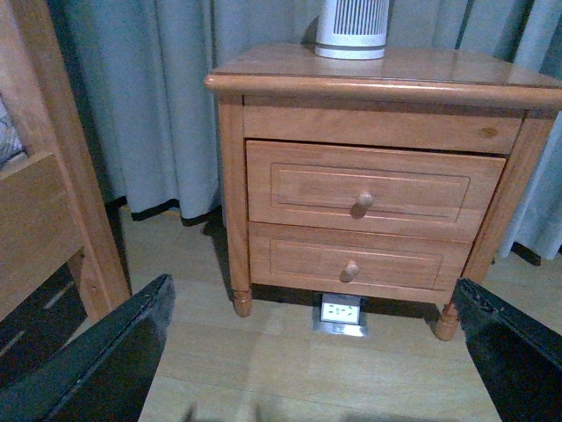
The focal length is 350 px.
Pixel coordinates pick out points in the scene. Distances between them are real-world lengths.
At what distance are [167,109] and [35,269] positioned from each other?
1.752ft

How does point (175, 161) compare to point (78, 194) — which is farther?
point (175, 161)

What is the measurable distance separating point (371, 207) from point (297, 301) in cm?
32.9

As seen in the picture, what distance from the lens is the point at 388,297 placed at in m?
0.639

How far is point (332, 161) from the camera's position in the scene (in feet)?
1.644

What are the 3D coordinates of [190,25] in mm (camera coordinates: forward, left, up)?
(739, 192, 403)

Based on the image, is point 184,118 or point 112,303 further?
point 184,118

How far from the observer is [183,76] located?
0.784 metres

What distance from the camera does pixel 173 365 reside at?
64.2 cm

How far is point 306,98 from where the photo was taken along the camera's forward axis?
45.7 cm

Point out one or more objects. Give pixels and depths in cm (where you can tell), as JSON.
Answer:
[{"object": "nightstand", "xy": [438, 69]}, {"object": "drawer", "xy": [298, 184], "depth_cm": 52.9}]

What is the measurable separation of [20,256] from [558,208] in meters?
1.005

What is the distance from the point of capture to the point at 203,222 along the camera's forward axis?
1.036 meters

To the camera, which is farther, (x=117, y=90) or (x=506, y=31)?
(x=117, y=90)

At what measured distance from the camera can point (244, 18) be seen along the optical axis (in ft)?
2.342

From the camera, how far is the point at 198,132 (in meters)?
0.865

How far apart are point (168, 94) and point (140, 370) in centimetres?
83.2

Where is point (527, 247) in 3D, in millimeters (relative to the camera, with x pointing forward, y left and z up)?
(927, -658, -84)
